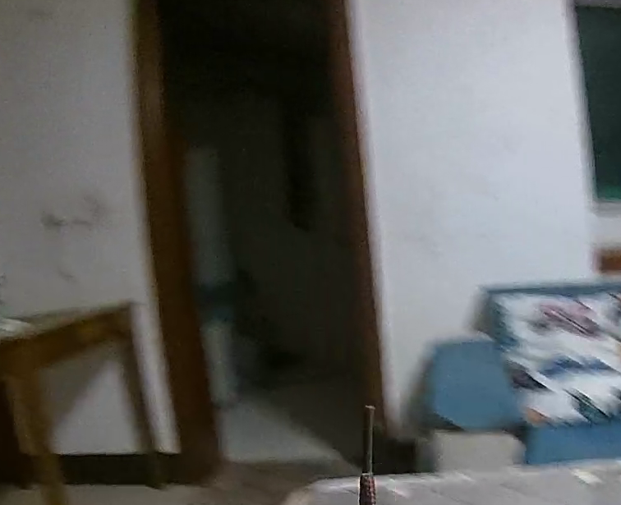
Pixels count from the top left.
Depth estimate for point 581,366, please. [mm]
approx. 1679 mm
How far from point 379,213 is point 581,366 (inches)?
approx. 34.3 in
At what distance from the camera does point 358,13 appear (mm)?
approx. 2124 mm
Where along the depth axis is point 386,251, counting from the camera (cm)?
approx. 215.2 cm
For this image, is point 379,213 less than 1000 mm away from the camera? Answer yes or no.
no
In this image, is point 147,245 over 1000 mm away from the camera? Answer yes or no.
yes
